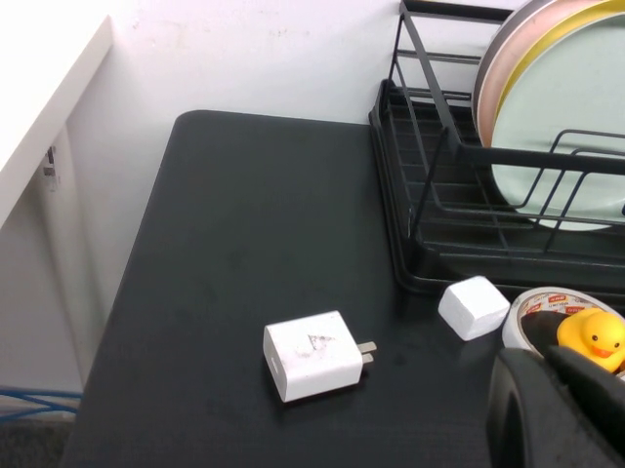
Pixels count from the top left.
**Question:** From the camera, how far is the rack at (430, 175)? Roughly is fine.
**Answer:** Approx. 46 centimeters

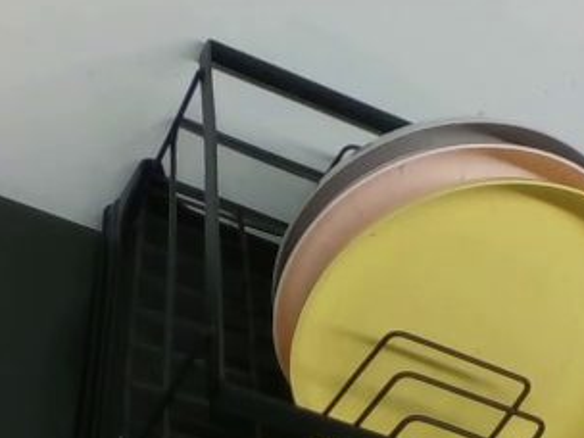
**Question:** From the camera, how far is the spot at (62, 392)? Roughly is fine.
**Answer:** Approx. 60 centimeters

